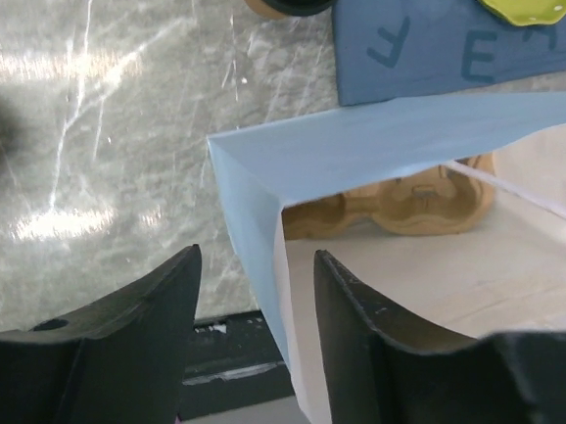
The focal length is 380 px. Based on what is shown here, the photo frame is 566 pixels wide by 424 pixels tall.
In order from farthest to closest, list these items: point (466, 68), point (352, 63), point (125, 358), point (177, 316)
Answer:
point (466, 68) → point (352, 63) → point (177, 316) → point (125, 358)

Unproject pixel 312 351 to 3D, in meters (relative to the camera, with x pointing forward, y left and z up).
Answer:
(0.215, -0.017, -0.078)

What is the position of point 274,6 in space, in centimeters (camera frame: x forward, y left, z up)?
(28.8, 0.6, 15.6)

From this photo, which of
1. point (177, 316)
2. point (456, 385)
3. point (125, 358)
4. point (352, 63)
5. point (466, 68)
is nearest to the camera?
point (456, 385)

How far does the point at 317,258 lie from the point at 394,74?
34.0cm

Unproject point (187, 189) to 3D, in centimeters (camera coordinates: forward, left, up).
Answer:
(39.2, 9.8, 2.3)

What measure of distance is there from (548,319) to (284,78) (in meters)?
0.301

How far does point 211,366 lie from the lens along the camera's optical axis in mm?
448

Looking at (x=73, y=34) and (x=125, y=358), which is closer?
(x=125, y=358)

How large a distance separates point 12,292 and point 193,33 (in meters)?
0.309

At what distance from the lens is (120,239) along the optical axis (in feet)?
1.266

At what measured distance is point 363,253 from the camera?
328 millimetres

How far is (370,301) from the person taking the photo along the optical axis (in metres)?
0.093

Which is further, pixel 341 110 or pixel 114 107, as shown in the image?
pixel 341 110

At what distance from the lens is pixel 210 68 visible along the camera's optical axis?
0.369 meters

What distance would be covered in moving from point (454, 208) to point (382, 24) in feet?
0.669

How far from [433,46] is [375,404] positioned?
1.455ft

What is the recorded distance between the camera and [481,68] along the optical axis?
446 millimetres

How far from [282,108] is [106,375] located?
362 mm

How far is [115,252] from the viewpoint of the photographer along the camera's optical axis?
38.8 centimetres

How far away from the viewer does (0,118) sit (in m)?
0.330

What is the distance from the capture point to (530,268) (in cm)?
26.3
